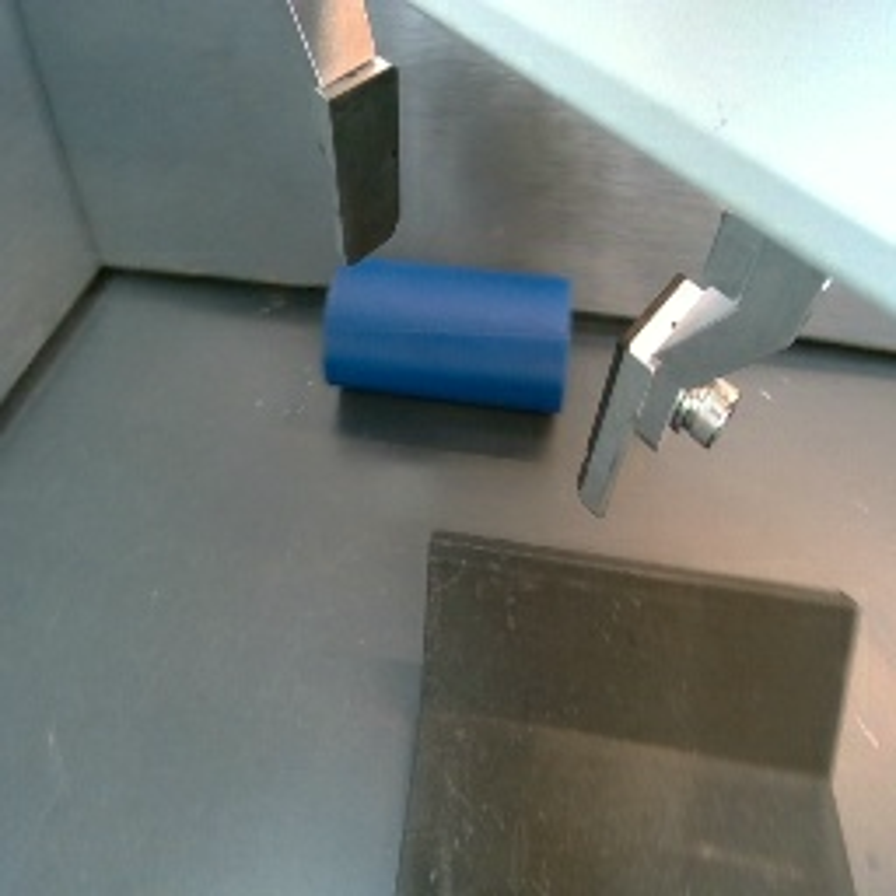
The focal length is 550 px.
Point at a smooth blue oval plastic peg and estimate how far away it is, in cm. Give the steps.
Position in the image: (428, 330)
Endpoints: (328, 324), (569, 345)
Span in the image = √((569 − 328)² + (345 − 324)²) = 242 px
True span ≈ 9.7 cm
Depth = focal length × true span / span in the image = 550 × 9.7 / 242 = 22.0 cm
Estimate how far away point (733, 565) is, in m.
0.199
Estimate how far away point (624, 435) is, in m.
0.123
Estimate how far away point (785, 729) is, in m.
0.155
